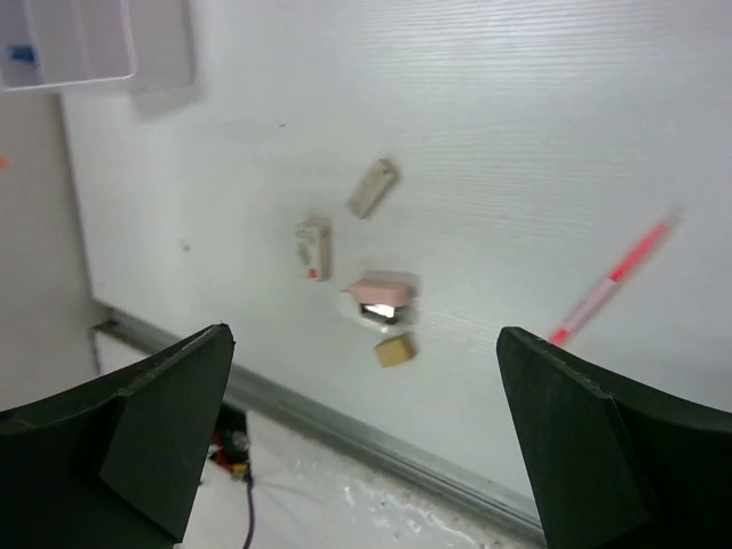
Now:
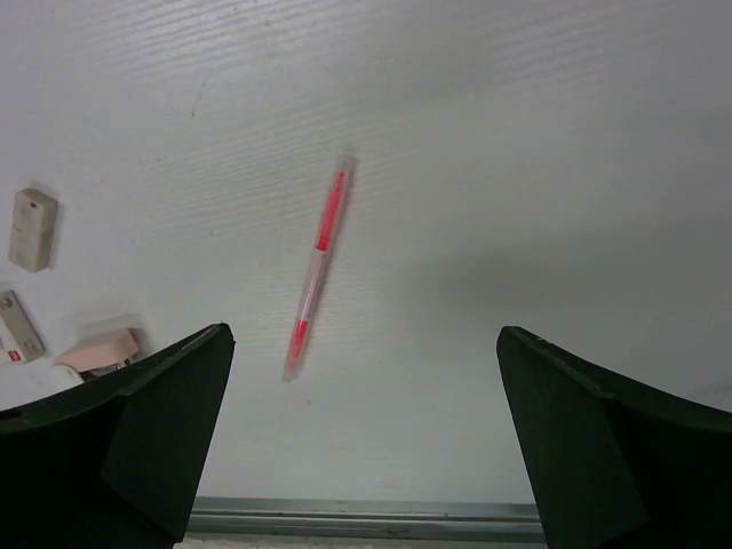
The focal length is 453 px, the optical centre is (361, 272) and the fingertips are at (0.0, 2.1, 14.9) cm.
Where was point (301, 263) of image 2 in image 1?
[586, 282]
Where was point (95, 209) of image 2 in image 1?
[426, 189]
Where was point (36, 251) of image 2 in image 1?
[369, 204]
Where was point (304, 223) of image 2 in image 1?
[604, 253]
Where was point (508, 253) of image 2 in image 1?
out of view
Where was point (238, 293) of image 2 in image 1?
[515, 287]
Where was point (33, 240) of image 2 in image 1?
[371, 197]
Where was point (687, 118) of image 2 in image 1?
out of view
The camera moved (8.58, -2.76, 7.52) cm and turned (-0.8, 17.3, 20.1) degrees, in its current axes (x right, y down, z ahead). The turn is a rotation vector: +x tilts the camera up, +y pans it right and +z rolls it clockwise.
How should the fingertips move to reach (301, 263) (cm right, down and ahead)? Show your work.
Same point in image 1: (586, 282)
Lens distortion: small
Without the rotation = (586, 282) rotated by (0.8, -17.3, -20.1) degrees = (426, 227)
Shift in x = 426 - 301 = 125 px
Pixels from centre = 426 - 361 = 65 px
Depth = (focal length * move right - pixels from centre * move ahead) / shift = (453 * 8.58 - 65 * 7.52) / 125 = (3886.74 - 488.8) / 125 = 3397.94 / 125 = 27.2 cm
Right of the camera = (x - centre x) * depth / focal length = (301 - 361) * 27.2 / 453 = -3.6 cm
Down from the camera = (y - centre y) * depth / focal length = (263 - 272) * 27.2 / 453 = -0.5 cm
From the fingertips = (right, down, depth) - fingertips = (-3.6, -0.5, 27.2) - (0.0, 2.1, 14.9) = (-3.6, -2.6, 12.3) cm
Is that point where the fingertips would close? no
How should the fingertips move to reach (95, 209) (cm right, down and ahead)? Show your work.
Same point in image 1: (426, 189)
Lens distortion: small
Without the rotation = (426, 189) rotated by (0.8, -17.3, -20.1) degrees = (257, 188)
Shift in x = 257 - 95 = 162 px
Pixels from centre = 257 - 361 = -104 px
Depth = (focal length * move right - pixels from centre * move ahead) / shift = (453 * 8.58 - (-104) * 7.52) / 162 = (3886.74 - (-782.08)) / 162 = 4668.82 / 162 = 28.8 cm
Right of the camera: about -17.2 cm
Down from the camera: about -4.0 cm
From the fingertips = (right, down, depth) - fingertips = (-17.2, -4.0, 28.8) - (0.0, 2.1, 14.9) = (-17.2, -6.1, 13.9) cm
Is that point where the fingertips would close? no
